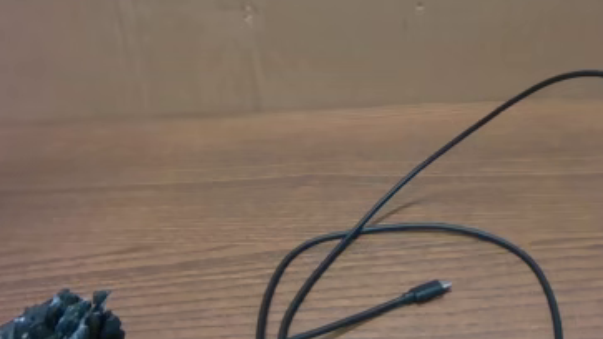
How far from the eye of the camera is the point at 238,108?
0.67 meters

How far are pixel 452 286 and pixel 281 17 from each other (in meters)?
0.37

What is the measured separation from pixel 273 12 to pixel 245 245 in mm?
291

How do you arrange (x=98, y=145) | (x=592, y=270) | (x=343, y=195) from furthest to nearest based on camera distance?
(x=98, y=145) → (x=343, y=195) → (x=592, y=270)

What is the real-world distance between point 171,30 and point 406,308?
17.17 inches

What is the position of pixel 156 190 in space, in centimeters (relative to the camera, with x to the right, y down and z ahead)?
(-13.3, 1.8, 52.9)

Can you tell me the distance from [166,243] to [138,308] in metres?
0.07

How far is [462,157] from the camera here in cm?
50.0

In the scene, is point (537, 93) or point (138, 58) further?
point (138, 58)

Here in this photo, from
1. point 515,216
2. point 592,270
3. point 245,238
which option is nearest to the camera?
point 592,270

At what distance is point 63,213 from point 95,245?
0.243 ft

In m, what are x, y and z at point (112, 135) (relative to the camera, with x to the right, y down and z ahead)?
(-0.217, -0.041, 0.655)

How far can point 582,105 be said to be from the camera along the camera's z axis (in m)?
0.56

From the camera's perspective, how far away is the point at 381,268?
38.4 cm

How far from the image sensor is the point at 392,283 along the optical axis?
1.216 feet

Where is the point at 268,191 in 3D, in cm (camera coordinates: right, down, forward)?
(-2.8, 1.9, 49.7)

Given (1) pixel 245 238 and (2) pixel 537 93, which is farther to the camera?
(2) pixel 537 93

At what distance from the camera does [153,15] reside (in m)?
0.63

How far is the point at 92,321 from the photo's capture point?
9.8 cm

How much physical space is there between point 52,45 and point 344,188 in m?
0.42

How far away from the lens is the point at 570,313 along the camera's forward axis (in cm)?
32.2

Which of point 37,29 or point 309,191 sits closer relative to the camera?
point 309,191

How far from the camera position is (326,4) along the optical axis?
589mm
